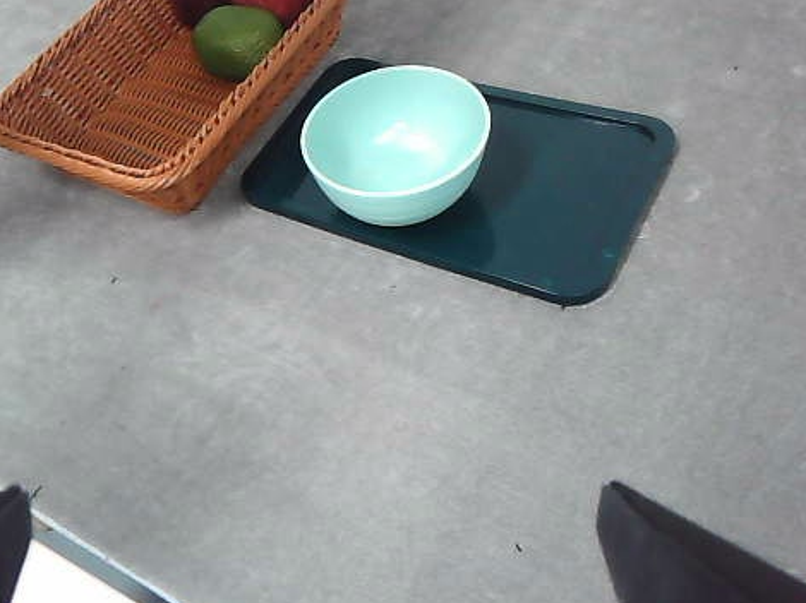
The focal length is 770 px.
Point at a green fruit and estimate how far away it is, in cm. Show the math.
Position in the image: (234, 35)
Edge pixels: (205, 68), (259, 8)
Size in pixels = √((259 - 205)² + (68 - 8)²) = 81 px
Physical size ≈ 6.1 cm
Distance = focal length × physical size / size in pixels = 770 × 6.1 / 81 = 58.0 cm
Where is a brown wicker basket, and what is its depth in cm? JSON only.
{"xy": [119, 107], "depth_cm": 63.6}
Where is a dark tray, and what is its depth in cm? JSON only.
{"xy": [549, 214], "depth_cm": 49.6}
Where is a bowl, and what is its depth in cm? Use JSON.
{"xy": [393, 141], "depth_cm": 54.0}
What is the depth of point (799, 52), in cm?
53.8
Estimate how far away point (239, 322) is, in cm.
49.8
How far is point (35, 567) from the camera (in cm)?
43.0
